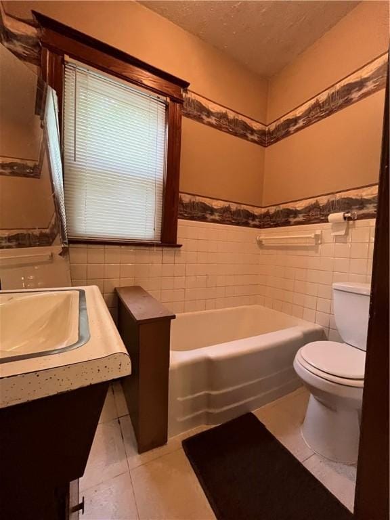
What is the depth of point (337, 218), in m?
1.660
